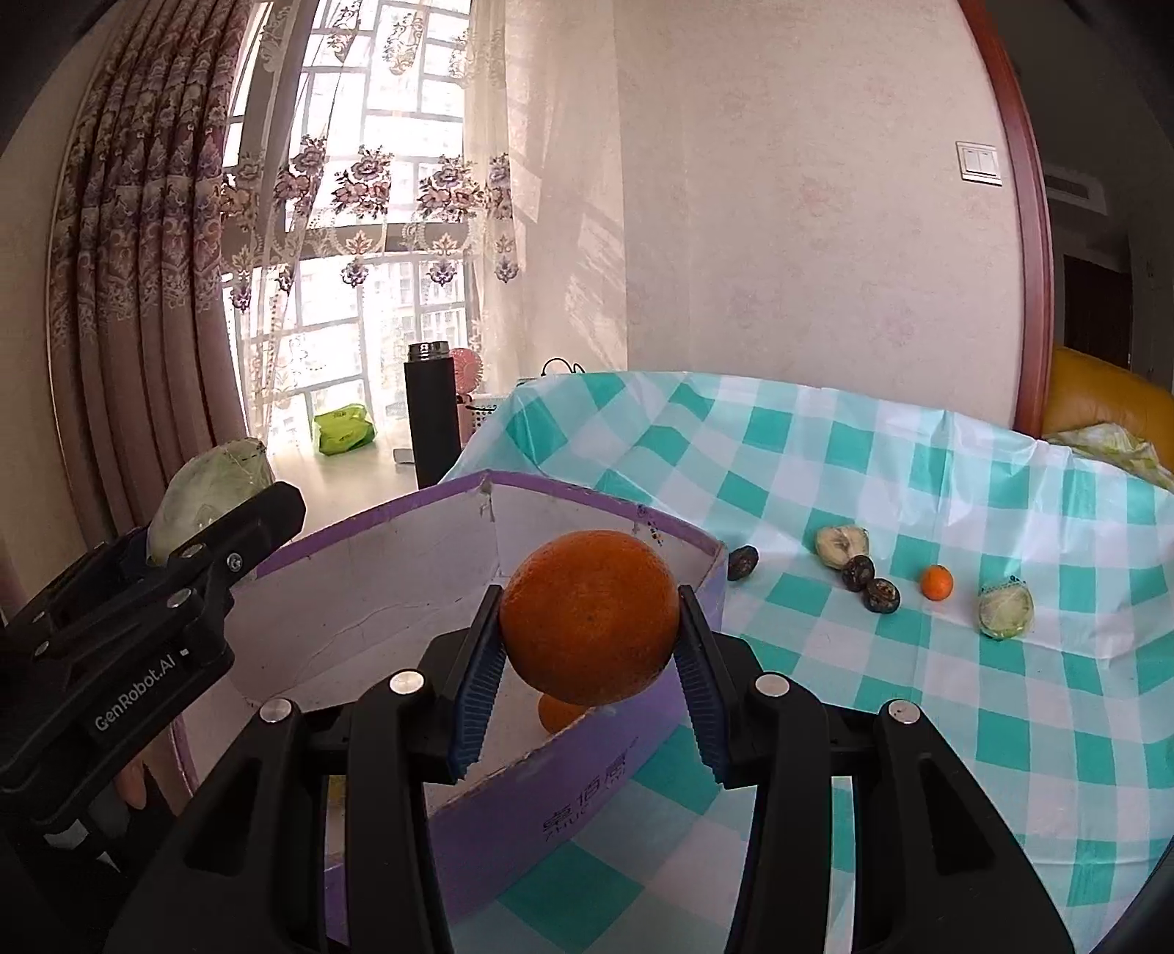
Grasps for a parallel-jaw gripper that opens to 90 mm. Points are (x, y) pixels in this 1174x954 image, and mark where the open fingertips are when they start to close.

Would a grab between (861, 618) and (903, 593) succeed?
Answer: Yes

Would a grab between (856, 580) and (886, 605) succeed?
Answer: No

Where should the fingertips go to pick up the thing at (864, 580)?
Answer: [[850, 606], [903, 593]]

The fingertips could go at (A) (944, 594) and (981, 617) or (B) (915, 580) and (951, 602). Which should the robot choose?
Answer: B

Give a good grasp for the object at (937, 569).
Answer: [[904, 582], [964, 598]]

